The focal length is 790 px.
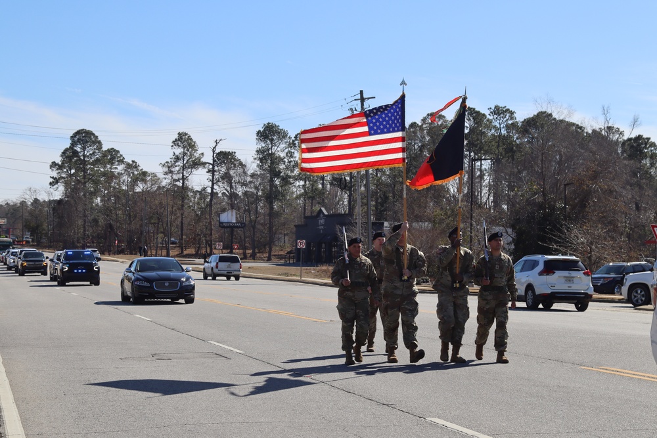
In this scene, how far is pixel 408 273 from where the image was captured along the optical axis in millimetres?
10688

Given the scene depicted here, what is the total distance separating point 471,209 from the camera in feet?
167

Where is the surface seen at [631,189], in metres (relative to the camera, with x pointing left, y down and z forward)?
(-26.44, -2.58, 68.62)

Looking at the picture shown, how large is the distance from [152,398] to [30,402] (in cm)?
129

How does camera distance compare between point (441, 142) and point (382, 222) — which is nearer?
point (441, 142)

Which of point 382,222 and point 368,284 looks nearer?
point 368,284

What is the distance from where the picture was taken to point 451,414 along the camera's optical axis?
7723 millimetres

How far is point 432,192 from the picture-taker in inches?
3147

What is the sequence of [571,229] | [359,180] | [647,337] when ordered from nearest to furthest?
[647,337]
[359,180]
[571,229]

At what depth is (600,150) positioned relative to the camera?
73.8 meters

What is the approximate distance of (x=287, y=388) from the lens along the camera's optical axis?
30.8 ft

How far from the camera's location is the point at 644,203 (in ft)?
217

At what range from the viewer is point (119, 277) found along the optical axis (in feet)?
160

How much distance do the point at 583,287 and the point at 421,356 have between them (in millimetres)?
14607

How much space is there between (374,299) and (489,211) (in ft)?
167

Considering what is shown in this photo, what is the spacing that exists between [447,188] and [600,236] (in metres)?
30.2

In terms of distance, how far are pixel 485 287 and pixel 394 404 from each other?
146 inches

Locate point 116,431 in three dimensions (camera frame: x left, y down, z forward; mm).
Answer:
(1929, 1938, 7164)

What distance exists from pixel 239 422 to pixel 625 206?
53.8m

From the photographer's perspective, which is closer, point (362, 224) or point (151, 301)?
point (151, 301)

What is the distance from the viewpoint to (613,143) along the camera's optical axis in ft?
261

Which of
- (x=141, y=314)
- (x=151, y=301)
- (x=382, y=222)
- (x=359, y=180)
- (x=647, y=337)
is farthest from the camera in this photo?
(x=382, y=222)

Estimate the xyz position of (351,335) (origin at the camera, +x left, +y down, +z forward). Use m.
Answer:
(-0.32, 1.65, 11.16)
